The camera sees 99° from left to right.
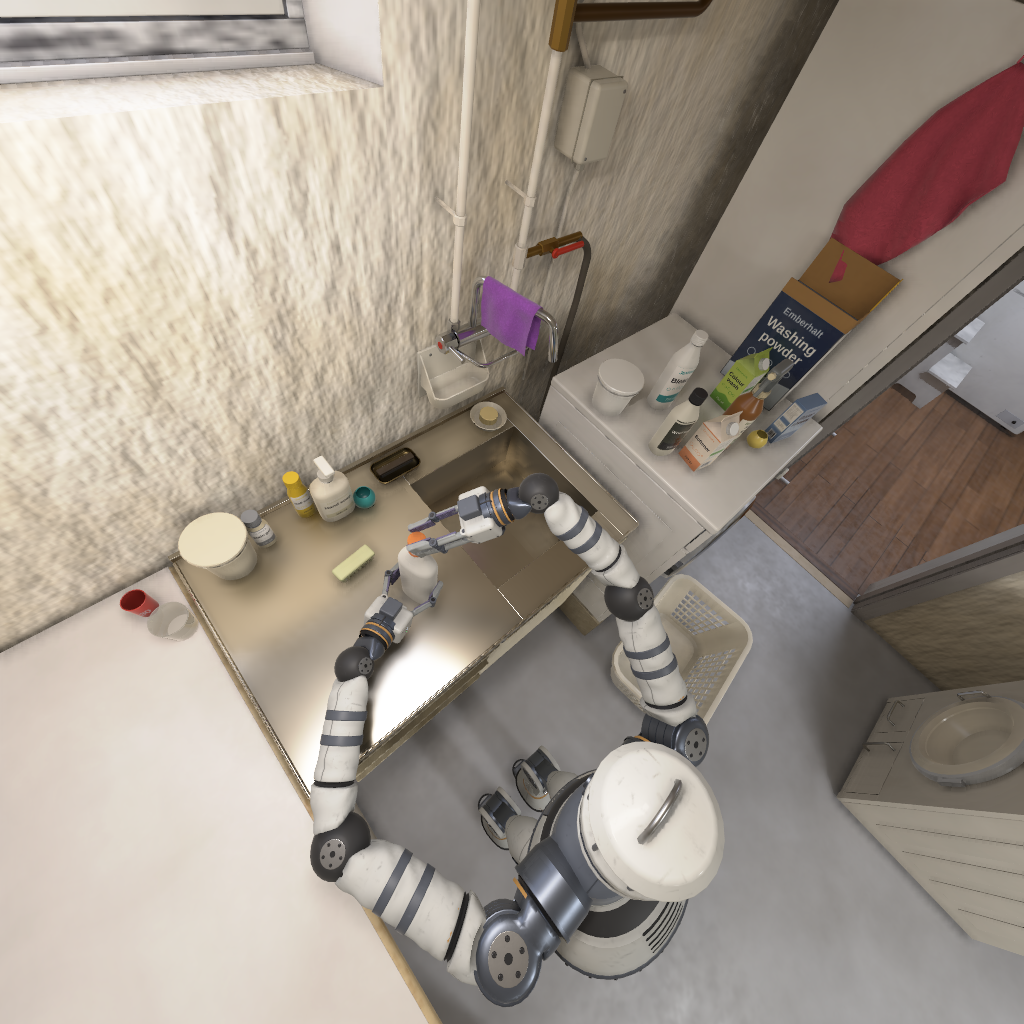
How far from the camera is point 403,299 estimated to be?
0.886m

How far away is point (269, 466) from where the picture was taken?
977 millimetres

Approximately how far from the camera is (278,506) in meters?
1.074

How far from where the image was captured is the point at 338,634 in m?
0.957

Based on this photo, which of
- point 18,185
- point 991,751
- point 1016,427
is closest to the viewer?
point 18,185

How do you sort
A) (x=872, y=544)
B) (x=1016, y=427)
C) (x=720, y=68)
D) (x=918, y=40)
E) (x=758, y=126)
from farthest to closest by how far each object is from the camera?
(x=1016, y=427) > (x=872, y=544) > (x=758, y=126) > (x=720, y=68) > (x=918, y=40)

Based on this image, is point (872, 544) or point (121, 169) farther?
point (872, 544)

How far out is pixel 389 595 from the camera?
101.8 centimetres

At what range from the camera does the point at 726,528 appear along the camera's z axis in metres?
1.313

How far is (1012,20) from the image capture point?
75.8cm

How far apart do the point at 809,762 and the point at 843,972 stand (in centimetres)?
65.2

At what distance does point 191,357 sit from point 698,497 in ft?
3.559

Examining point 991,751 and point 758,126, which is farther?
point 991,751

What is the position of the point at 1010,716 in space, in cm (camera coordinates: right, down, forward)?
(170.5, 69.9, 148.2)

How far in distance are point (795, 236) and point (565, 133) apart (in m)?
0.719

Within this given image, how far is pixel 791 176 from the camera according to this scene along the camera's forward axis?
1.084 metres

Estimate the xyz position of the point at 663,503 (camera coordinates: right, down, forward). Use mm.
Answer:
(403, -23, 1153)

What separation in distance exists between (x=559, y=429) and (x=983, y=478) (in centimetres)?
352.9

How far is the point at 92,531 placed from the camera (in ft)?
2.626

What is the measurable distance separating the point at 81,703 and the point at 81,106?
3.137 feet

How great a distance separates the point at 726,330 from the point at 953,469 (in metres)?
2.851

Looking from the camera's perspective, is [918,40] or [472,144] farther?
[918,40]

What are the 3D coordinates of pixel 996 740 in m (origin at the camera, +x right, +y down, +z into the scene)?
(1.713, 0.808, 1.533)
